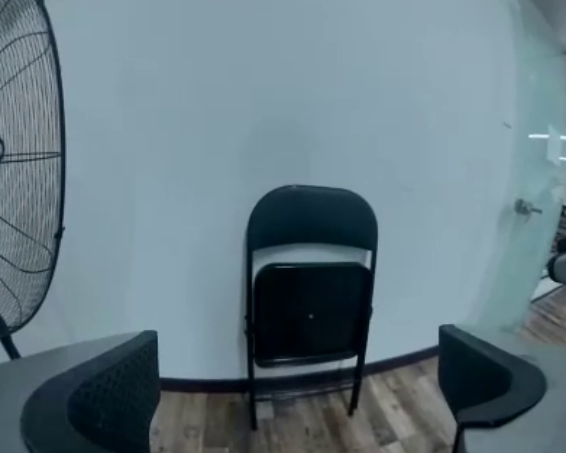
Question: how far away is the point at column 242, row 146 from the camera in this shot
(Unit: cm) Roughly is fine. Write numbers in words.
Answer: Sixty-four centimetres.

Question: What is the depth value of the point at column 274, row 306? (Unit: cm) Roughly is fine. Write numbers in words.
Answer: Seventy centimetres.

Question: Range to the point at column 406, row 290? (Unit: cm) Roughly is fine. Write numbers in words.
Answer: Eighty-nine centimetres.

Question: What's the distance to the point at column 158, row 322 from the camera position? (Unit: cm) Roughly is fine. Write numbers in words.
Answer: Seventy-six centimetres.

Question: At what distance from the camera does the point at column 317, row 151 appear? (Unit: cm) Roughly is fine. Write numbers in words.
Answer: Sixty-seven centimetres.

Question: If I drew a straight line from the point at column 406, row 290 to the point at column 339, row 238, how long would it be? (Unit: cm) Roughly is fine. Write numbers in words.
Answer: Forty-eight centimetres.

